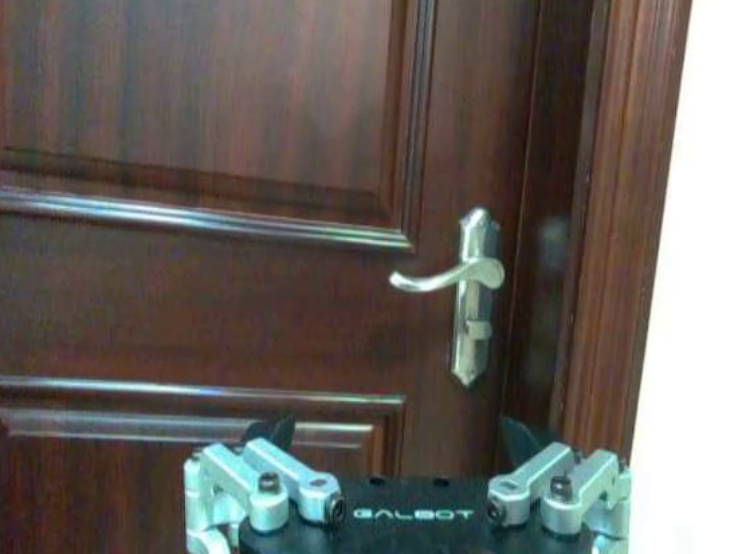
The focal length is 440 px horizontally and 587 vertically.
Along the optical axis, what's the offset from pixel (604,112) to pixel (196,399) in cm? Roughly is fine. Write numbers in words.
Eight centimetres.
